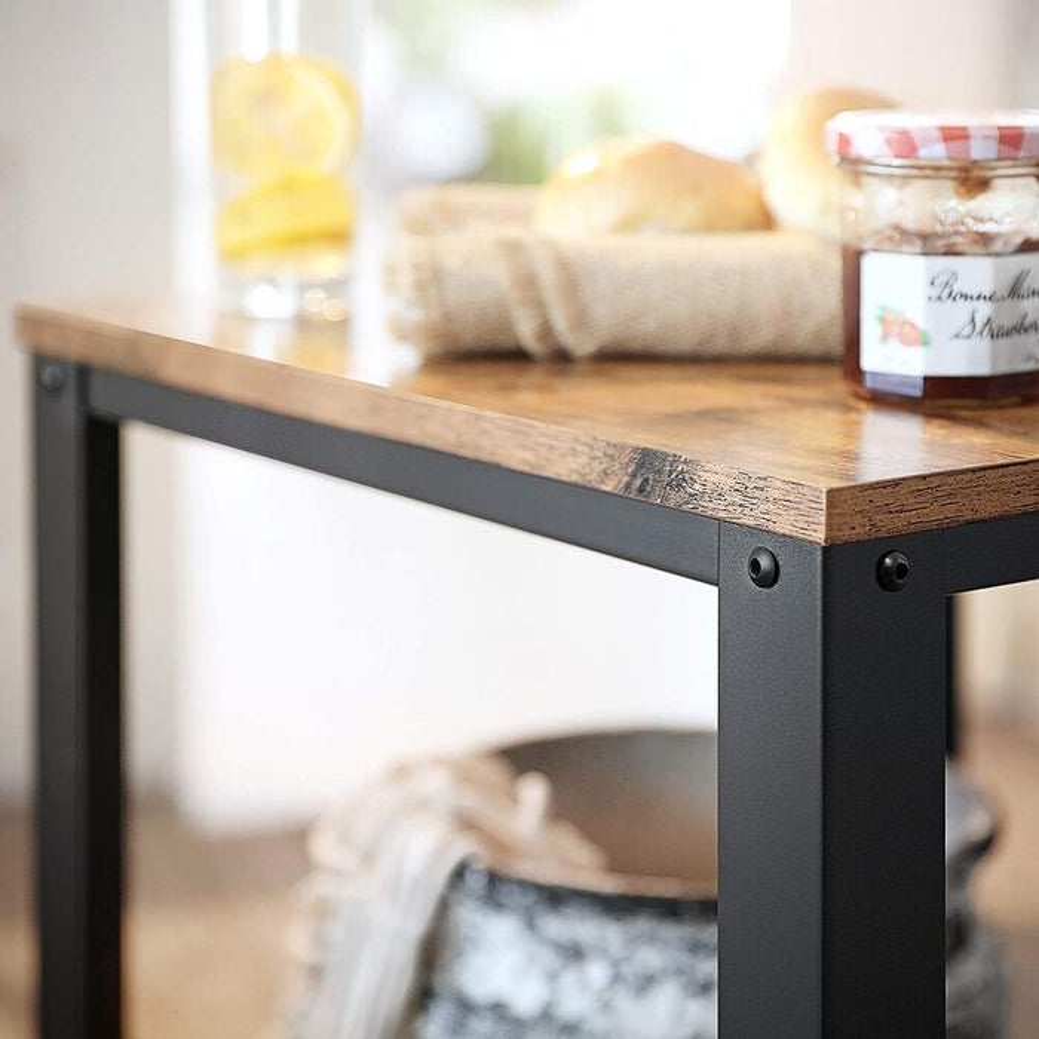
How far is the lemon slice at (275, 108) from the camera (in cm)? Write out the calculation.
Edges: (210, 113), (359, 113)
Physical span ≈ 6.7 cm
Span in pixels = 359 - 210 = 149 px
Focal length ≈ 3230 px
Distance from the camera = focal length × physical span / span in pixels = 3230 × 6.7 / 149 = 145.2 cm
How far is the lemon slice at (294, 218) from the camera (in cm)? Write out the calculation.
Edges: (215, 228), (355, 206)
Physical span ≈ 6.3 cm
Span in pixels = √((355 - 215)² + (228 - 206)²) = 142 px
Distance from the camera = focal length × physical span / span in pixels = 3230 × 6.3 / 142 = 143.3 cm
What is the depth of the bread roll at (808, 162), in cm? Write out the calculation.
Edges: (843, 85), (784, 228)
Physical span ≈ 6.3 cm
Span in pixels = √((843 - 784)² + (228 - 85)²) = 155 px
Distance from the camera = focal length × physical span / span in pixels = 3230 × 6.3 / 155 = 131.3 cm
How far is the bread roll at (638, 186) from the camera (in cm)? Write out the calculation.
Edges: (534, 204), (765, 201)
Physical span ≈ 9.6 cm
Span in pixels = √((765 - 534)² + (204 - 201)²) = 231 px
Distance from the camera = focal length × physical span / span in pixels = 3230 × 9.6 / 231 = 134.2 cm
